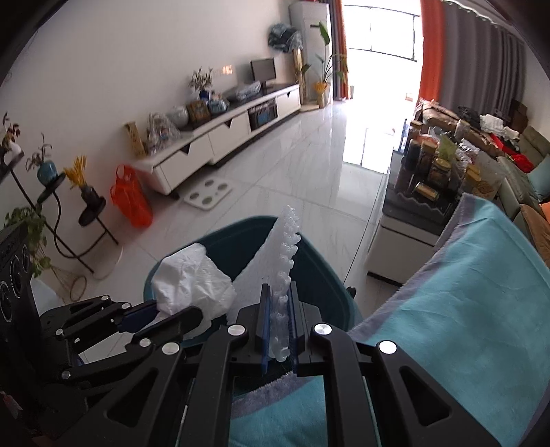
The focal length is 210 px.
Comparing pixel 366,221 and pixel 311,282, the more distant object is pixel 366,221.
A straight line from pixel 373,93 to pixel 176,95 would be 304 cm long.
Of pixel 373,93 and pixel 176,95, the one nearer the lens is pixel 176,95.
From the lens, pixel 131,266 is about 102 cm away.
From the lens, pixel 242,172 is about 152 cm away.
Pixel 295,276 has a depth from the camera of 26 cm.
